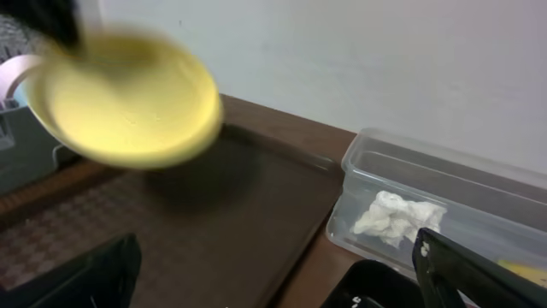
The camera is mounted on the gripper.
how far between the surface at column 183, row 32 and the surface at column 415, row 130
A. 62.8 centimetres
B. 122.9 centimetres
A. 62.8 centimetres
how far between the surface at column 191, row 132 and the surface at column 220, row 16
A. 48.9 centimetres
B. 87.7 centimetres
A. 48.9 centimetres
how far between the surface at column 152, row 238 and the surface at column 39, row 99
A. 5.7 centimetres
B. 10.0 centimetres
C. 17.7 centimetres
C. 17.7 centimetres
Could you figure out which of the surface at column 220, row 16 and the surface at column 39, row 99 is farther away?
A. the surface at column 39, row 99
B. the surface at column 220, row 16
B. the surface at column 220, row 16
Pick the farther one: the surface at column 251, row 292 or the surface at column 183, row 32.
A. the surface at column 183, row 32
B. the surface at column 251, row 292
A. the surface at column 183, row 32
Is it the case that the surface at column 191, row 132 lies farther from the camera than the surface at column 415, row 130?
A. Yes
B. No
B. No
